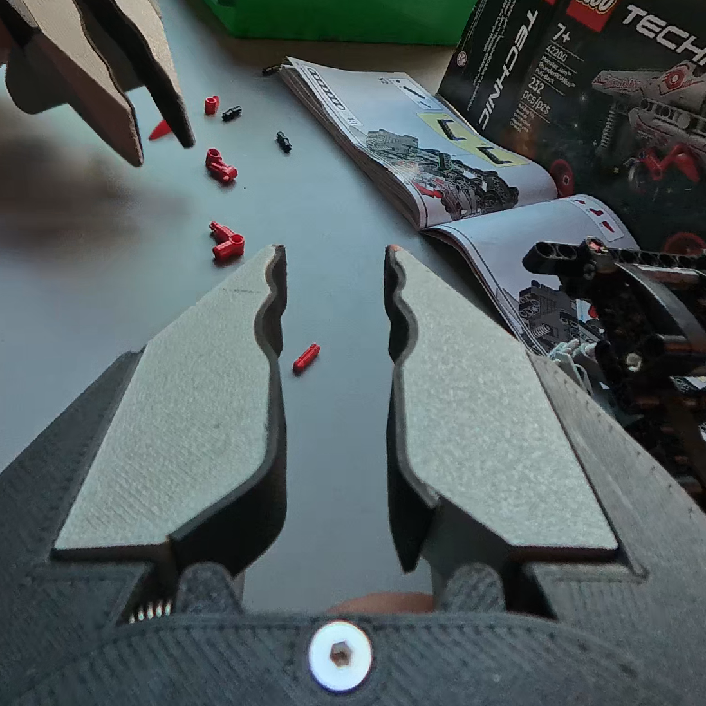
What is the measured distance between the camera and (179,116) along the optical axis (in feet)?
0.82

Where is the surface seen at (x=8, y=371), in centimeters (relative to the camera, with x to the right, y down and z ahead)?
(-12.5, 0.5, 18.5)

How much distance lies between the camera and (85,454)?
76 mm

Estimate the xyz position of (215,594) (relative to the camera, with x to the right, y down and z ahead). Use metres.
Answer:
(-0.016, 0.026, 0.061)

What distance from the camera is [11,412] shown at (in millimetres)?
177

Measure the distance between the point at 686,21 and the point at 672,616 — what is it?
0.33 metres

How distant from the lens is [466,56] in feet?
1.31

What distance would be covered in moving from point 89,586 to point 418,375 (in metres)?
0.06

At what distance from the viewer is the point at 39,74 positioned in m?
0.22

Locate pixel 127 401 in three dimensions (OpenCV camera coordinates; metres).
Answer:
(-0.037, 0.007, 0.084)

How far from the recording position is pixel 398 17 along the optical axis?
1.511 ft

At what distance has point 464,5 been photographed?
0.48 metres

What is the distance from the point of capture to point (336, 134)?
34.1 centimetres

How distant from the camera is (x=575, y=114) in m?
0.33
